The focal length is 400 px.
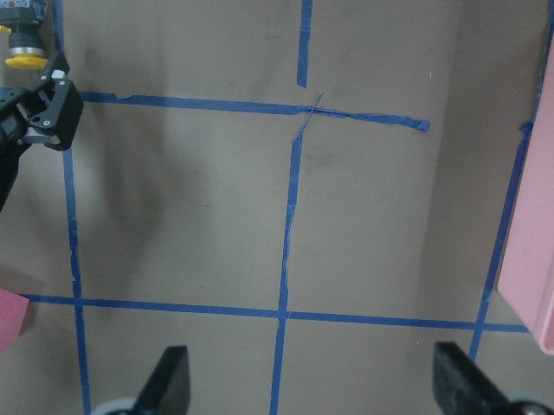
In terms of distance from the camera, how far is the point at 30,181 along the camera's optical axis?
17.13 inches

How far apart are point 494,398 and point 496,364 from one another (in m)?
0.457

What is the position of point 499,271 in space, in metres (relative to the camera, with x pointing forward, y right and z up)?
(0.459, 0.254, -0.071)

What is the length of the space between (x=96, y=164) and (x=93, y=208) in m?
0.050

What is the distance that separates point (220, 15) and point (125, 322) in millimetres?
361

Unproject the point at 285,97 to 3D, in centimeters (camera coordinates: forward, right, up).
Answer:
(40.9, 0.7, 11.4)

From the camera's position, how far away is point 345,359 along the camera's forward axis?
1.616 ft

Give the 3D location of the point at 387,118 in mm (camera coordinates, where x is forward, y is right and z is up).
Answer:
(413, 112, 94)

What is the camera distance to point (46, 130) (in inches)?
12.20

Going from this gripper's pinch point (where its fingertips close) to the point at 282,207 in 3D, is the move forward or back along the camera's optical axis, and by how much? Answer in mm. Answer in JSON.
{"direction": "forward", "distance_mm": 280}

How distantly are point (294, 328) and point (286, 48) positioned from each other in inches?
12.32

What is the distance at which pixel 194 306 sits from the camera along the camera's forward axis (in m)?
0.475

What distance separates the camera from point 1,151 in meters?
0.299

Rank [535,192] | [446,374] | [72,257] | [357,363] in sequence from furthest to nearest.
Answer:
[357,363] → [72,257] → [535,192] → [446,374]

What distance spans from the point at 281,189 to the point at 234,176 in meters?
0.053

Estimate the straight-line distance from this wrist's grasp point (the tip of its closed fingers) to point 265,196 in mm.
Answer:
287

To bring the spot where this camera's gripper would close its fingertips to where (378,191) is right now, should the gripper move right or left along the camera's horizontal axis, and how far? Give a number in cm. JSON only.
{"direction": "right", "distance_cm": 9.7}

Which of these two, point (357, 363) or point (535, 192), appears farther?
point (357, 363)

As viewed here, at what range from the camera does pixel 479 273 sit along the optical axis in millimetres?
460

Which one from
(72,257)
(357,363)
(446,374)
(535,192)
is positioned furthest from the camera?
(357,363)

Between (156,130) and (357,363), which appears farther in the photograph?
(357,363)

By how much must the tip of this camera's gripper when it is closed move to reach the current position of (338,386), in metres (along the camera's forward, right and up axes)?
(0.343, 0.063, -0.166)

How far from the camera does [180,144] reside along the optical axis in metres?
0.423

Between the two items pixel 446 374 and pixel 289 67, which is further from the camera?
pixel 289 67

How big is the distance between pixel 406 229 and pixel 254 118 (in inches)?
8.10

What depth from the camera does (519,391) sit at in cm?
50.3

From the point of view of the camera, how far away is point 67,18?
39.1 centimetres
